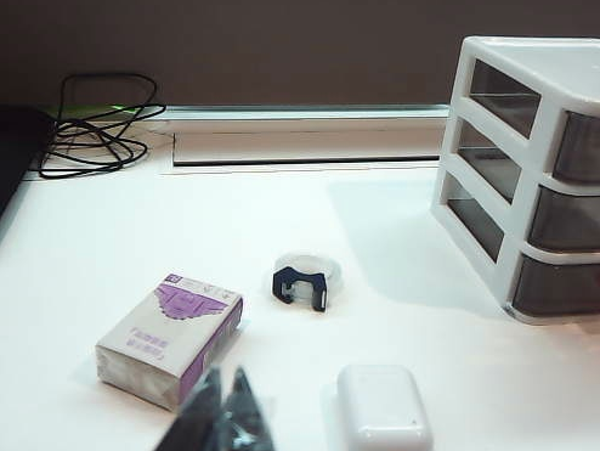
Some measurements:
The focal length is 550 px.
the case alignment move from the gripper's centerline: right 6 cm, down 16 cm
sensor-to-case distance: 28 cm
